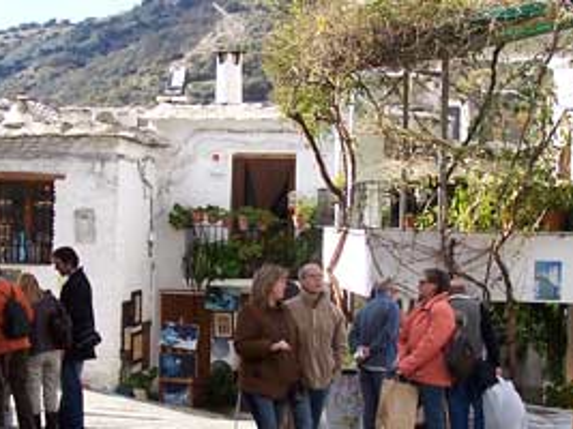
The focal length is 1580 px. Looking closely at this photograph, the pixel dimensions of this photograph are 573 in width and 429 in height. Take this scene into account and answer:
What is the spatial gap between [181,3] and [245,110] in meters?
49.9

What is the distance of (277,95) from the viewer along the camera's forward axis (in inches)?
664

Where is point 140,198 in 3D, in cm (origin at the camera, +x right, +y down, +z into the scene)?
(-221, -24, 2388)

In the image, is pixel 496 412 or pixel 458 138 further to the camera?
pixel 458 138

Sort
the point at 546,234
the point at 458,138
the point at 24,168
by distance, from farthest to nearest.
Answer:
1. the point at 24,168
2. the point at 458,138
3. the point at 546,234

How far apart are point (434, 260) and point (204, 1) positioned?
58550mm

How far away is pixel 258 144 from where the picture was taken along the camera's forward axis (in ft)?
82.4

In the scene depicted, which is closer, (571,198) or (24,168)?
(571,198)

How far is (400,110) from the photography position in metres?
17.4

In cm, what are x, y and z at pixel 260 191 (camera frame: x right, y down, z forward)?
(-41, -36, 2534)

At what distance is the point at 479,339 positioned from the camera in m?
11.0

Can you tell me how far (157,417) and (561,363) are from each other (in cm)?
480

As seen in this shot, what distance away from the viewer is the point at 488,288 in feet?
50.3

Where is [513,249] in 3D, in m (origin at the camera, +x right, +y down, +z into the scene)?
(2.20, 0.34, 15.33)

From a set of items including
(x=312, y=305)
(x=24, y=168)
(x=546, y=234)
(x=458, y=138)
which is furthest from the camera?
(x=24, y=168)

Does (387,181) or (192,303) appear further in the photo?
(192,303)

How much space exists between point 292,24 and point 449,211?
8.21ft

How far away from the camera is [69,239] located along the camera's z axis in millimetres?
22798

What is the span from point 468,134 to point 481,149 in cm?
32

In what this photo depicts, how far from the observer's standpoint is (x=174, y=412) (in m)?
21.0

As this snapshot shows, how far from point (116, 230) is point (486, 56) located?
818 cm

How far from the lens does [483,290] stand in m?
15.3

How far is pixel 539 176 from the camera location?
15.6m
